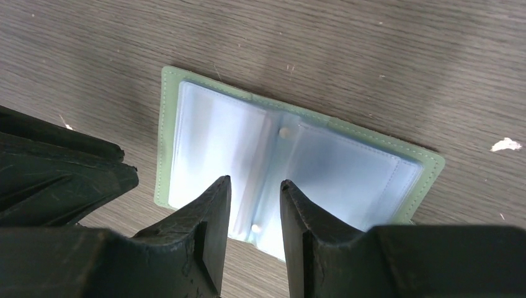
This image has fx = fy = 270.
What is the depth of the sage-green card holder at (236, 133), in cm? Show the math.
Real span ~ 16.4 cm
Edges: (158, 140), (408, 220)
Span in pixels = sqrt((408 - 158)**2 + (220 - 140)**2) = 262 px
Depth = focal length * real span / span in pixels = 270 * 16.4 / 262 = 16.9 cm
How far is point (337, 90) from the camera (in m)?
0.136
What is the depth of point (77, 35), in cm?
17.7
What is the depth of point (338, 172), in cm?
14.8
